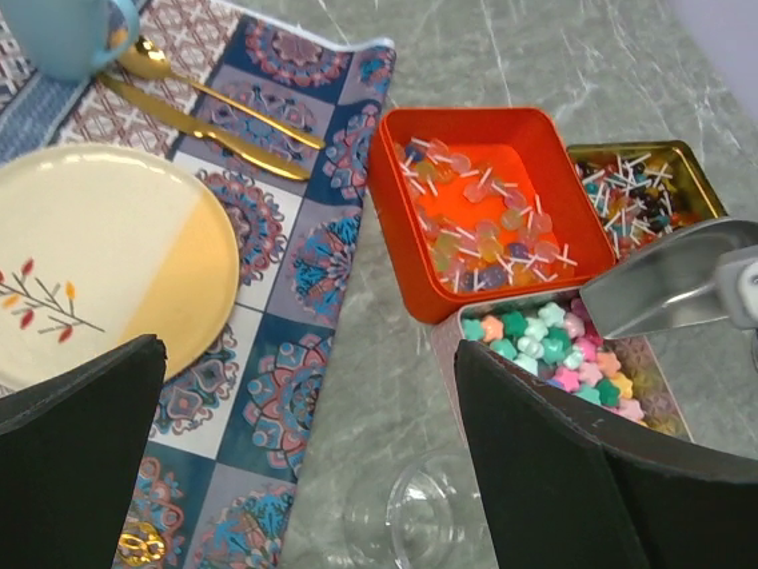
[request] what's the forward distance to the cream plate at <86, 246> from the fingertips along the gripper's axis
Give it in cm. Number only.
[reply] 18.8
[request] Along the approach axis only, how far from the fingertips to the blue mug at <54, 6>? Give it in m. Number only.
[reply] 0.313
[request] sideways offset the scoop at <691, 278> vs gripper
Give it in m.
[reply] right 0.268
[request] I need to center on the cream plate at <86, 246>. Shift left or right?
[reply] left
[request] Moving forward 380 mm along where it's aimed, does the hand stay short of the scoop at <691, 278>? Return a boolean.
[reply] False
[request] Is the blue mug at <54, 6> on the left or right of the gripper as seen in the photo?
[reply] left
